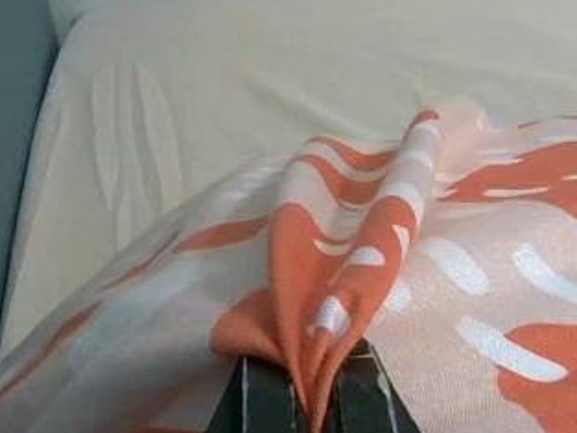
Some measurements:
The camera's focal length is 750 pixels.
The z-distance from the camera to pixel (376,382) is 3.6 inches.
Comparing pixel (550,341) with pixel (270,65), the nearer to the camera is pixel (550,341).
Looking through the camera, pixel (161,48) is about 31.3 inches away.
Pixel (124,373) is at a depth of 5.0 inches.
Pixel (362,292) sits 4.3 inches from the camera.
